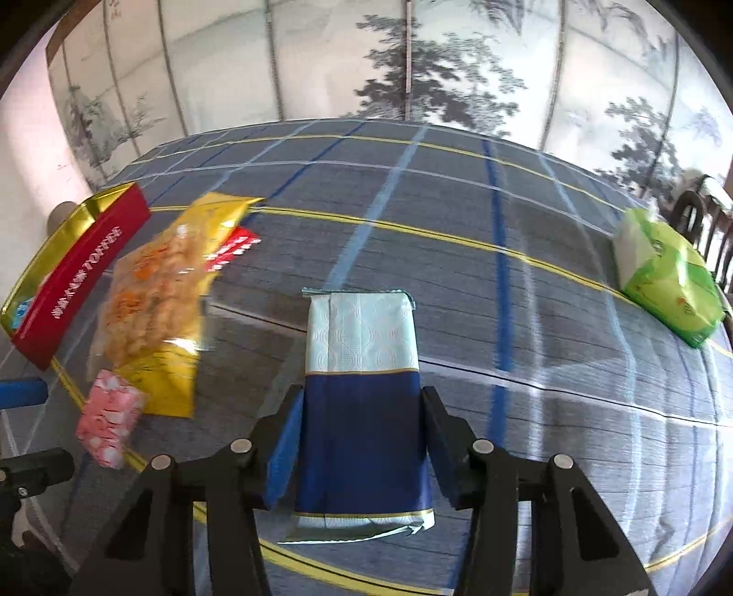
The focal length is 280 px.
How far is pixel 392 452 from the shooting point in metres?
0.10

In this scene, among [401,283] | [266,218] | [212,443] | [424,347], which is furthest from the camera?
[266,218]

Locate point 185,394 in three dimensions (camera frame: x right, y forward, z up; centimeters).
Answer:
(-9.1, 12.1, -4.0)

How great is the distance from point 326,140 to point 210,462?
1.339 ft

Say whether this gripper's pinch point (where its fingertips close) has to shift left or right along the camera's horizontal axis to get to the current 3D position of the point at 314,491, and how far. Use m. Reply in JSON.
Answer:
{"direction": "left", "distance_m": 0.018}

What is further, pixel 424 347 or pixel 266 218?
pixel 266 218

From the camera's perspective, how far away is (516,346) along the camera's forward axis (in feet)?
0.46

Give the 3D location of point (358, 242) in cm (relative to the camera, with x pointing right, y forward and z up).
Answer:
(-0.2, 19.5, 5.3)

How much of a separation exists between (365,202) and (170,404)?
0.21m

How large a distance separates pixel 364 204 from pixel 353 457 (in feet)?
0.65

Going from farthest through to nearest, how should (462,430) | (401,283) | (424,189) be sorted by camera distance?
(424,189)
(401,283)
(462,430)

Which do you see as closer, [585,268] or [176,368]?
[176,368]

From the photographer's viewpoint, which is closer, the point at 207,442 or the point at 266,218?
the point at 207,442

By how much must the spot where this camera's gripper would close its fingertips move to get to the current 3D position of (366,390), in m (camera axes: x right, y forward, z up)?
(0.001, -0.019, 0.007)

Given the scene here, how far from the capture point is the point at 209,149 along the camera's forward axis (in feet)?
1.29

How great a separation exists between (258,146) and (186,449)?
42.0 cm

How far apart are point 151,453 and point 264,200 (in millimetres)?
230

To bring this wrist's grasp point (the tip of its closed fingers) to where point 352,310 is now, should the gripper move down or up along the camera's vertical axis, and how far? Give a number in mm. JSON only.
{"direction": "up", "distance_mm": 40}

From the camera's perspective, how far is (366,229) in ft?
0.67

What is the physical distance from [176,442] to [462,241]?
0.737ft

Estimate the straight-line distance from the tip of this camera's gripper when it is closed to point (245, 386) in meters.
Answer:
0.06

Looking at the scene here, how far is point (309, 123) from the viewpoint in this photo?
0.43 m

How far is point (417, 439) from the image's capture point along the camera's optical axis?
9.7 centimetres

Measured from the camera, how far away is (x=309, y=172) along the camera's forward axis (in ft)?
0.90

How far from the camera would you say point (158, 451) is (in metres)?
0.11

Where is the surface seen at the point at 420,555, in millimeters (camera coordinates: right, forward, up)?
(24, 82, -97)

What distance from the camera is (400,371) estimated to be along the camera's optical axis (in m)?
0.12
